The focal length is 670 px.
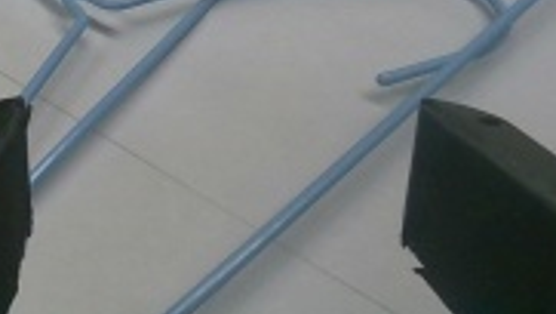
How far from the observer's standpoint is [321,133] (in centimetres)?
21.2

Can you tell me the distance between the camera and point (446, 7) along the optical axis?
24.7cm

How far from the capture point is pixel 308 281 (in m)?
0.182

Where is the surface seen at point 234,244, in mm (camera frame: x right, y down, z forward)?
(-13, 24, 188)

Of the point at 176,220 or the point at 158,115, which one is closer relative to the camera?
the point at 176,220

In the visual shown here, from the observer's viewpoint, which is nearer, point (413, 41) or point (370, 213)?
point (370, 213)

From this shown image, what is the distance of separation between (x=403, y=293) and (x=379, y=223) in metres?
0.021

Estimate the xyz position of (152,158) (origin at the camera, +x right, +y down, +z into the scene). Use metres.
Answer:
(-0.039, 0.000, 0.204)

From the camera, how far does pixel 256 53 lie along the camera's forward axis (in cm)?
23.2

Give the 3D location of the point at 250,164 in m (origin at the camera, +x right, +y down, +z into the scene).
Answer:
(-0.009, 0.002, 0.204)

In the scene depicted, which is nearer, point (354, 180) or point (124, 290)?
point (124, 290)

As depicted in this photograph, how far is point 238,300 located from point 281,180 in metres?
0.040

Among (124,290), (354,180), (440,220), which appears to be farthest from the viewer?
(354,180)

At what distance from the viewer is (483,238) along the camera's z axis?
0.297ft

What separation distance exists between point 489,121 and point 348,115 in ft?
0.386

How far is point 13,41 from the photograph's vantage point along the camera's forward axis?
0.761 feet

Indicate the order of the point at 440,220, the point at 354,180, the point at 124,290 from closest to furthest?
the point at 440,220
the point at 124,290
the point at 354,180

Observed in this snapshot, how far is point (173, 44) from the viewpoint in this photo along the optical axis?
0.761ft

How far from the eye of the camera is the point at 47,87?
219mm

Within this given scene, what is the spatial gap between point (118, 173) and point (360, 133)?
0.075 metres

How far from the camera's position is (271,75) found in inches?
8.87

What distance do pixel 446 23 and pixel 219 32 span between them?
7.8 centimetres

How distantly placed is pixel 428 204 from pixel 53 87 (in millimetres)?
155
